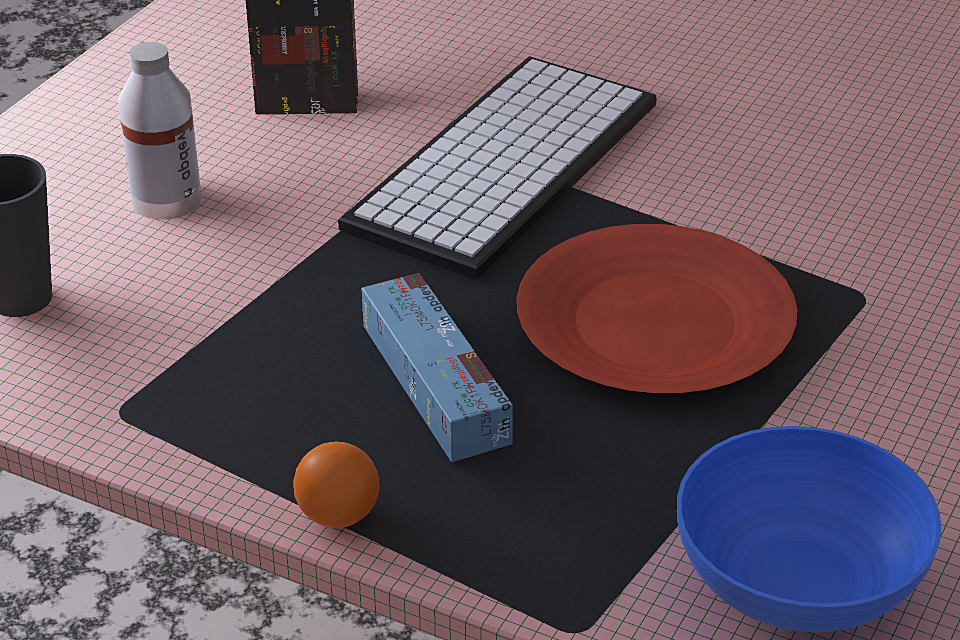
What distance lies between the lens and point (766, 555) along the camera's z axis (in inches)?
50.64

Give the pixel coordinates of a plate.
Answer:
(656, 308)

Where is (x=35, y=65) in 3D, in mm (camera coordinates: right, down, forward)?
(-740, -424, 3286)

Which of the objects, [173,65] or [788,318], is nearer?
[788,318]

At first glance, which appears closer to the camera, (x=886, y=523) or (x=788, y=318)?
(x=886, y=523)

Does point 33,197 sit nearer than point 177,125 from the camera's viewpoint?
Yes

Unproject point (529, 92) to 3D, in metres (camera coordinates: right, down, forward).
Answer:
(0.043, -0.198, 1.721)

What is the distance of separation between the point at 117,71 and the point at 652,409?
656 millimetres

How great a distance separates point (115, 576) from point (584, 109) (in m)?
0.959

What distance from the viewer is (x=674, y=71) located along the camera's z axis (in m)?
1.783

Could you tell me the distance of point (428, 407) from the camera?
1.381m

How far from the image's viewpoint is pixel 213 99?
68.82 inches

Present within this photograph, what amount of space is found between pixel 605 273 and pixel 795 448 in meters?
0.275

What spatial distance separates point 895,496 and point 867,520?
0.084 feet

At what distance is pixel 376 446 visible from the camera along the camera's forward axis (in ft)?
4.523

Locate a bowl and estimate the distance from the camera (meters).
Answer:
[807, 527], 1.304 meters

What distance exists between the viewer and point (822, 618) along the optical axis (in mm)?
1181

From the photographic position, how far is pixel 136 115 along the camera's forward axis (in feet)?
5.062

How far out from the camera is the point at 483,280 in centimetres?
153.2
